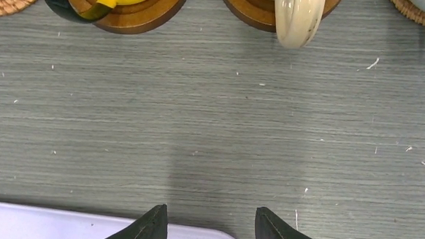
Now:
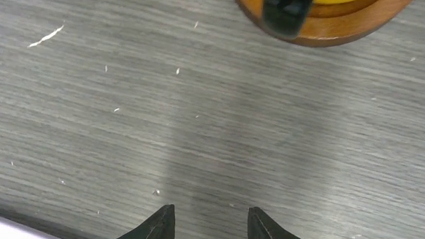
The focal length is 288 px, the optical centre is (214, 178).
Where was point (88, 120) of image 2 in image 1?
out of view
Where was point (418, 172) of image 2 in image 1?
[223, 100]
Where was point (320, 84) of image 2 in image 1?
[147, 56]
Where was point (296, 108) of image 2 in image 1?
[135, 75]
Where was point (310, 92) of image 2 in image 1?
[142, 62]
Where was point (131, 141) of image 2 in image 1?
[30, 120]
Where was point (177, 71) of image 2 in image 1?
[52, 67]
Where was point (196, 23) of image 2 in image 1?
[59, 32]
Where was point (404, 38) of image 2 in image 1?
[192, 17]
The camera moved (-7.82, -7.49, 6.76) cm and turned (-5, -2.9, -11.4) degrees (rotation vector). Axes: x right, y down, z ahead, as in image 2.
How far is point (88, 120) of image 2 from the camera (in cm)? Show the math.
Same point in image 1: out of view, so can't triangulate
Estimated depth ~ 17.2 cm
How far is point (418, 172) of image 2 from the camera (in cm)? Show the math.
Same point in image 1: (223, 100)
Lens distortion: small
Without the rotation = (223, 100) rotated by (5, 2.9, 11.4) degrees = (256, 77)
Disparity in x = 256 - 418 = -162 px
Pixels from centre = 256 - 214 = 42 px
Depth = (focal length * move right - pixels from centre * move ahead) / disparity = (288 * (-7.82) - 42 * 6.76) / (-162) = (-2252.16 - 283.92) / (-162) = -2536.08 / (-162) = 15.7 cm
